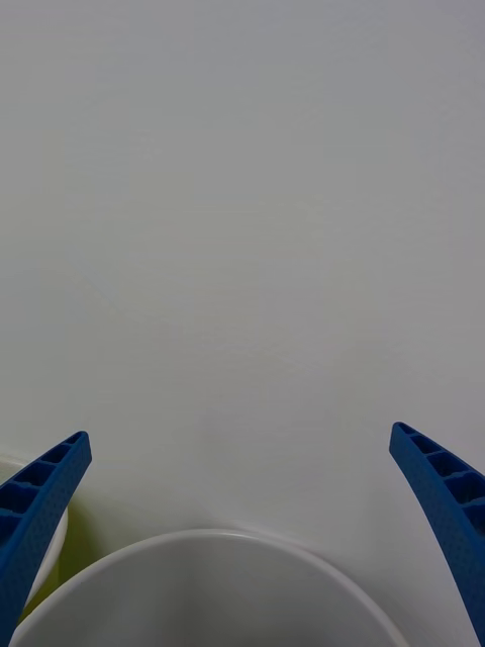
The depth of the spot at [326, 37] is 7.6 inches.
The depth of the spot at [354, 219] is 8.0 inches.
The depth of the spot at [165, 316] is 9.8 inches.
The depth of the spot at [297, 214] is 8.3 inches.
